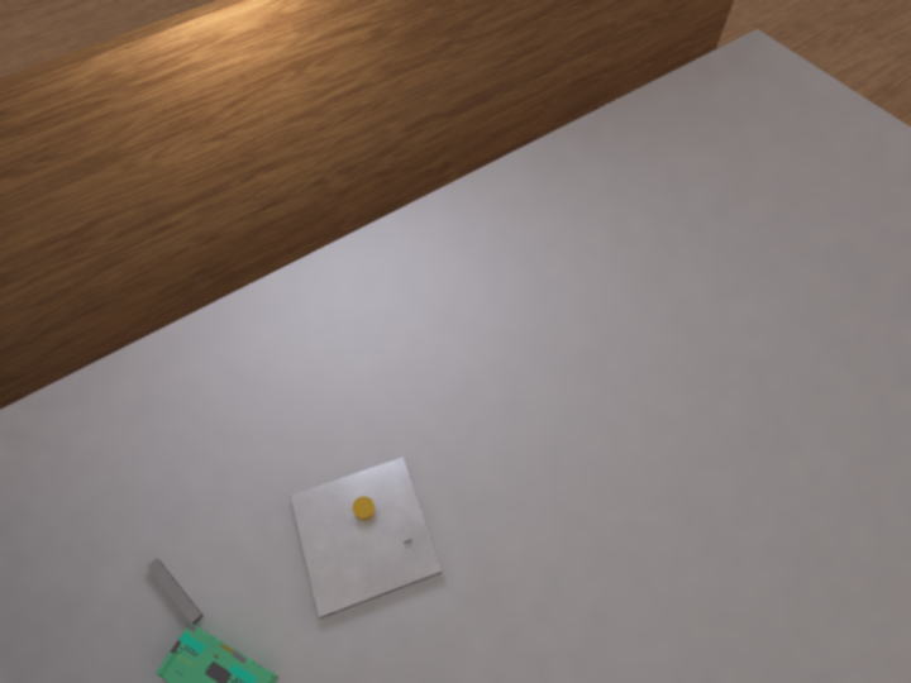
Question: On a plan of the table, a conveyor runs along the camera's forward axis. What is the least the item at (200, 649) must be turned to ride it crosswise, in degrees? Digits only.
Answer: 27

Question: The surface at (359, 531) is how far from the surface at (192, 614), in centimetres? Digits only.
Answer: 20.5

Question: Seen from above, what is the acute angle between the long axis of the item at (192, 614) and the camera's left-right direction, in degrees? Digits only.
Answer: 44

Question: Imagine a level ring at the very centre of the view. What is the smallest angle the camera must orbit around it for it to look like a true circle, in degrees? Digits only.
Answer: 31

